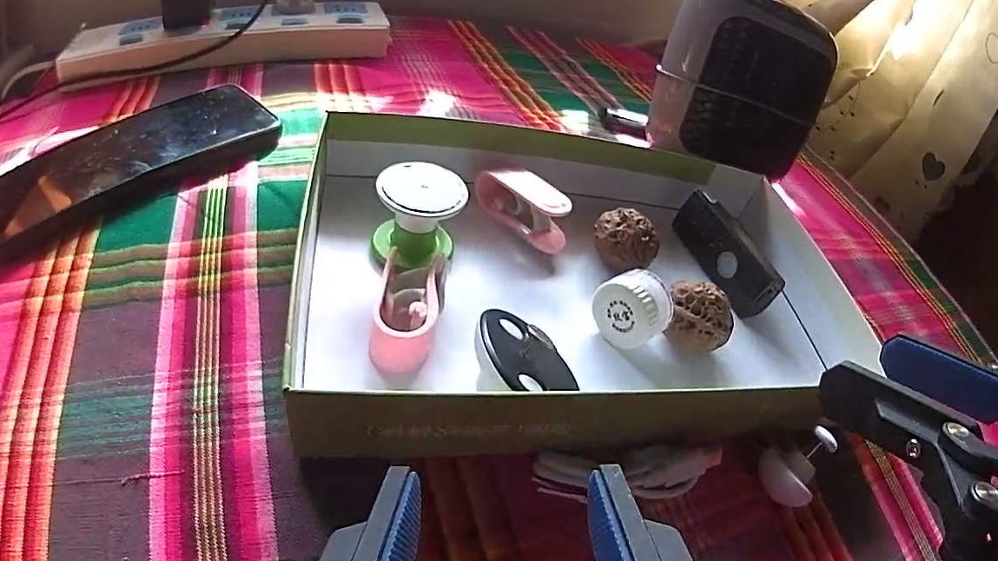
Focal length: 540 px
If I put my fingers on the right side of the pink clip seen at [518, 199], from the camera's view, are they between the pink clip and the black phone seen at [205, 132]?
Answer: no
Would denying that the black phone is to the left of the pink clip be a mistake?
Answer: yes
